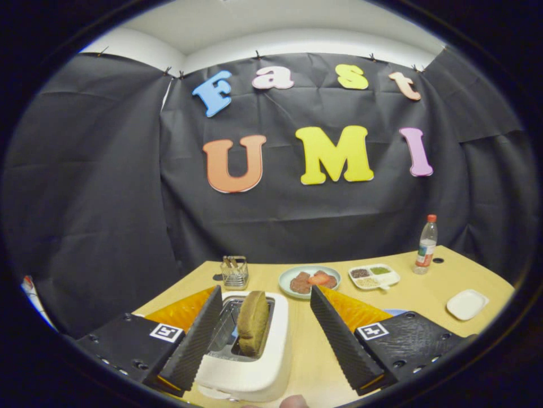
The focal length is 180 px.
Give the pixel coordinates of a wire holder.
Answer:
(234, 272)

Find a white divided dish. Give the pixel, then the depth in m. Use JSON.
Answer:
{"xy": [374, 276], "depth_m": 0.483}

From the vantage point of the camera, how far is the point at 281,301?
0.227 m

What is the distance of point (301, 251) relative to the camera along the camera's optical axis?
82.4 centimetres

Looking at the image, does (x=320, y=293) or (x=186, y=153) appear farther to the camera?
(x=186, y=153)

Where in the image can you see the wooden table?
[431,283]

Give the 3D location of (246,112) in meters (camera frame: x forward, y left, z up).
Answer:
(0.837, 0.132, 0.551)

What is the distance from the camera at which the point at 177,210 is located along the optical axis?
855 millimetres

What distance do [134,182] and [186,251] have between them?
49.4 centimetres

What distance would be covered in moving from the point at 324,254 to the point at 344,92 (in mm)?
983

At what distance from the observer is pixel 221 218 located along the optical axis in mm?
851

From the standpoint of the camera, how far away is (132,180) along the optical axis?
65.4 cm

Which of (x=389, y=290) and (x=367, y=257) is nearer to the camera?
(x=389, y=290)

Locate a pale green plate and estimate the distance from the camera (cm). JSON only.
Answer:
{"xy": [294, 273], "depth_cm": 59.5}

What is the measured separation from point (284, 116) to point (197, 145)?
480mm

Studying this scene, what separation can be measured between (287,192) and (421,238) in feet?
1.997

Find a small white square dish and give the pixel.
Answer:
[466, 304]

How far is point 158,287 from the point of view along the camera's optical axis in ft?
2.283

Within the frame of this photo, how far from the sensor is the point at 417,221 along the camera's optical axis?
738 millimetres

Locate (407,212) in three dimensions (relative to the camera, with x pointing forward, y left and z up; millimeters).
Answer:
(746, -703, -44)

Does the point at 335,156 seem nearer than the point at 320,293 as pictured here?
No

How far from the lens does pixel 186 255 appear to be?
877mm

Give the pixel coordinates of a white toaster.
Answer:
(267,362)
